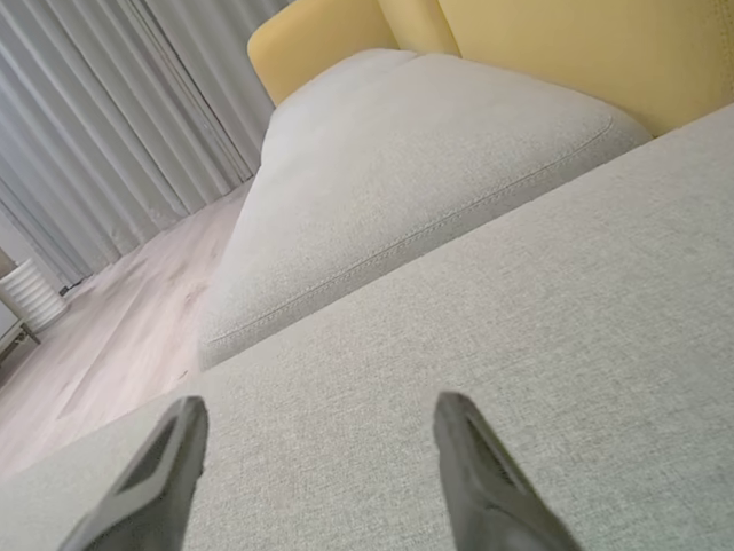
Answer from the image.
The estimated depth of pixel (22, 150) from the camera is 142 inches.
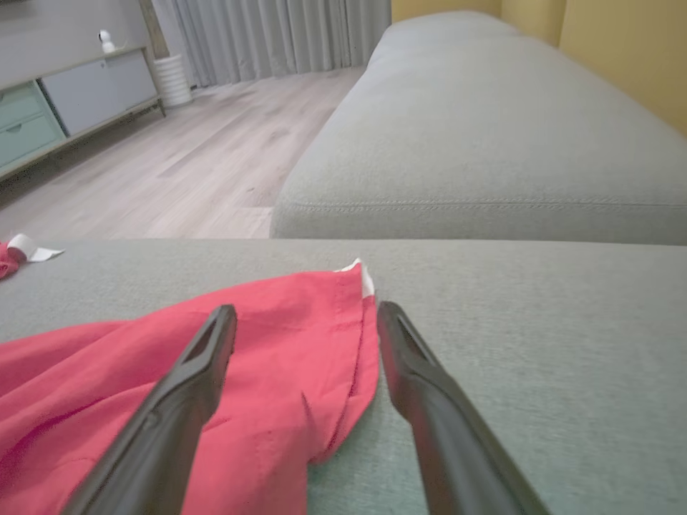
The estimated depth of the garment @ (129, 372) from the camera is 6 inches.
